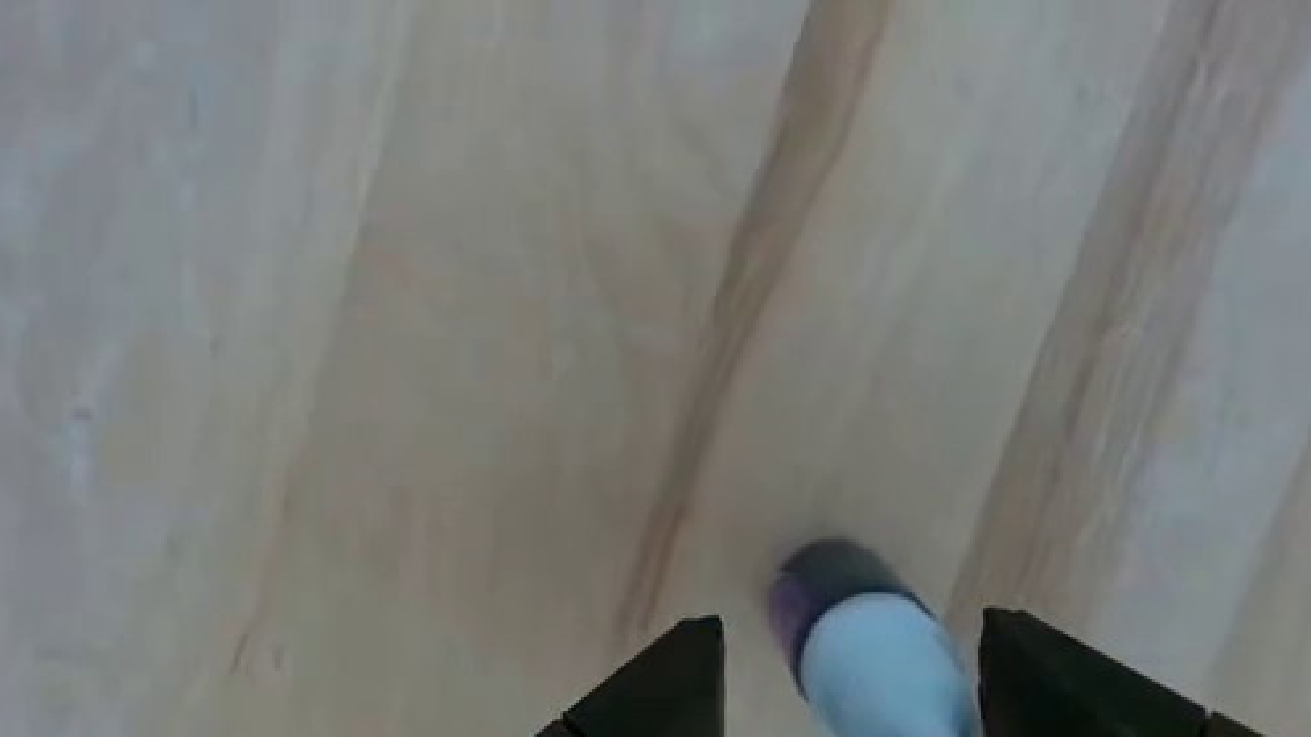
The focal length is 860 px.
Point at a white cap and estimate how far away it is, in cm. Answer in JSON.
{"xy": [884, 693], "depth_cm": 9.4}
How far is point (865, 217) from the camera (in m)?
0.117
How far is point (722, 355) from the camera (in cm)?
11.8
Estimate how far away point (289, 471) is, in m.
0.112
